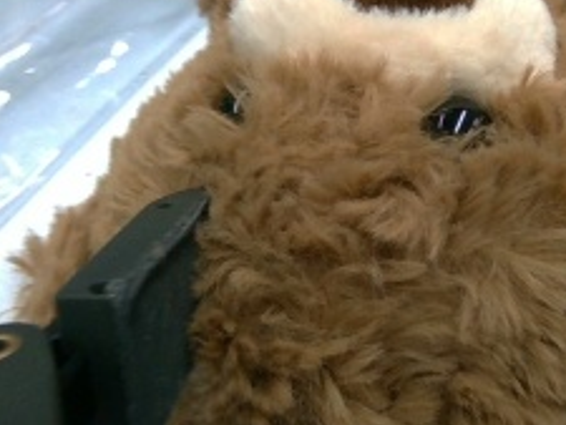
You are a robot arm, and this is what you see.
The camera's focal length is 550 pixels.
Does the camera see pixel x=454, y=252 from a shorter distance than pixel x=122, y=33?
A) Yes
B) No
A
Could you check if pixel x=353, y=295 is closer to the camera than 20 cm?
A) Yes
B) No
A
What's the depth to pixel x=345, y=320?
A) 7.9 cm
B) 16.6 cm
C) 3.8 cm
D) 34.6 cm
A
